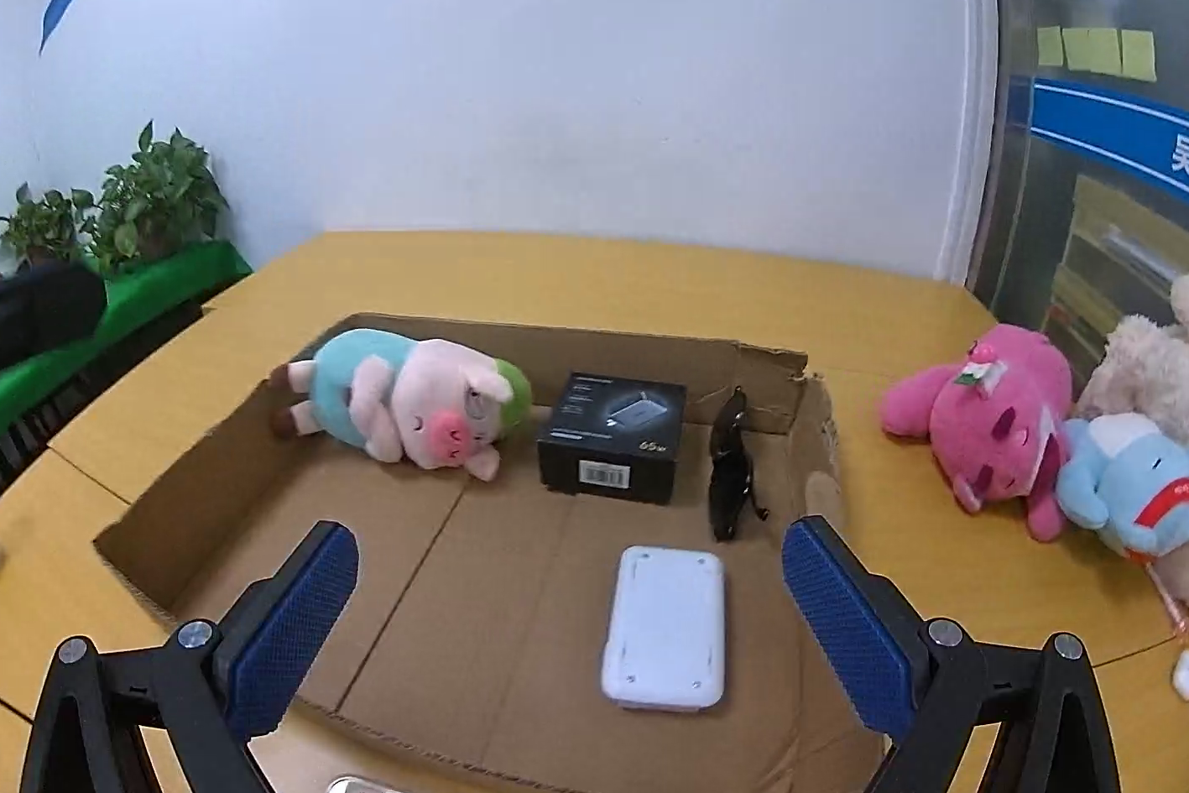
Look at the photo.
(1) For this photo, is the plant seen at (163, 199) or the pig plush seen at (391, 396) closer to the camera?
(A) the plant
(B) the pig plush
Solution: B
(2) How far is it from the black barcode box seen at (610, 434) over to the pig plush seen at (391, 396)?
(A) 94mm
(B) 165mm
(C) 512mm
(D) 291mm
Solution: B
(3) How much jaw opening does the black barcode box require?
(A) 98mm
(B) 169mm
(C) 33mm
(D) 57mm
Solution: A
(4) Estimate the pig plush seen at (391, 396)'s real width, not how big it looks in the image.
(A) 98mm
(B) 191mm
Solution: A
(5) Estimate how far from the lens the pink plush seen at (993, 411) is.
(A) 305mm
(B) 602mm
Solution: A
(6) Between the pink plush seen at (993, 411) and the plant seen at (163, 199), what's the distance?
(A) 1451mm
(B) 2047mm
(C) 2889mm
(D) 1028mm
Solution: A
